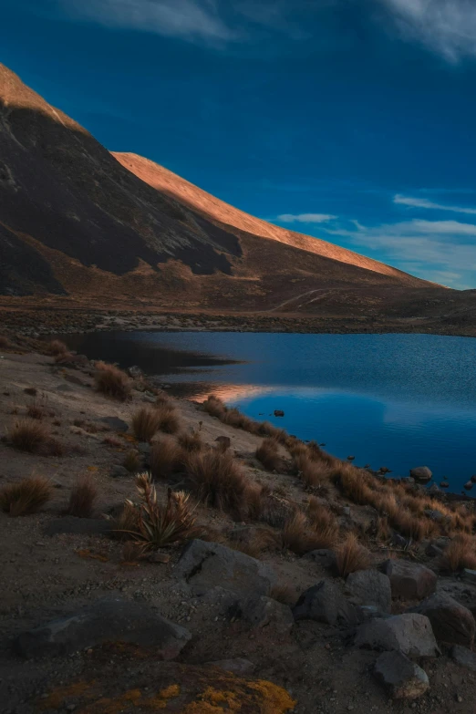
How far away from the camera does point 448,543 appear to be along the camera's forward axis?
9.03m

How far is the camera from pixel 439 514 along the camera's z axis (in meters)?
11.2

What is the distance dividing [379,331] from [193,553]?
72.8 meters

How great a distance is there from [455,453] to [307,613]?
582 inches

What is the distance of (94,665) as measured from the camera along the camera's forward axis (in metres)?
3.35

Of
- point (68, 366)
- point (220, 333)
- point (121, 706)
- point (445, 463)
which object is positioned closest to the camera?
point (121, 706)

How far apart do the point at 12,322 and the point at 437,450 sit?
4215cm

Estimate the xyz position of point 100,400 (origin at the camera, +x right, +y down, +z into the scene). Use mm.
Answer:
(-4157, 1326, 15172)

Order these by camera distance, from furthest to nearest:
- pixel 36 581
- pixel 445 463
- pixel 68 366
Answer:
pixel 68 366
pixel 445 463
pixel 36 581

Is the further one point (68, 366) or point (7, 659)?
point (68, 366)

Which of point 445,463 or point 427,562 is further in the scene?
point 445,463

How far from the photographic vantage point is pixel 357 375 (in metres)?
33.9

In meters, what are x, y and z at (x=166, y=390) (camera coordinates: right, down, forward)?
(-3.51, 1.65, 24.55)

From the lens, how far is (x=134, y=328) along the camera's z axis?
58.1 meters

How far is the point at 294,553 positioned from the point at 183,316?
65.6 meters

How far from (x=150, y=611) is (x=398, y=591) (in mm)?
3469

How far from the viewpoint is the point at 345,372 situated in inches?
1377

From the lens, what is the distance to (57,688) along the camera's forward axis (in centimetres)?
303

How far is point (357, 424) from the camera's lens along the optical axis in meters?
21.2

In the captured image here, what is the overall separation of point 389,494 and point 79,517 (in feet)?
25.3

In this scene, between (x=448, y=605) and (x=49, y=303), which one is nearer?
(x=448, y=605)

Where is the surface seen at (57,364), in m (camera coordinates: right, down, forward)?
(-7.20, 0.29, 20.03)

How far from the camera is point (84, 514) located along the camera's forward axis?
616 cm
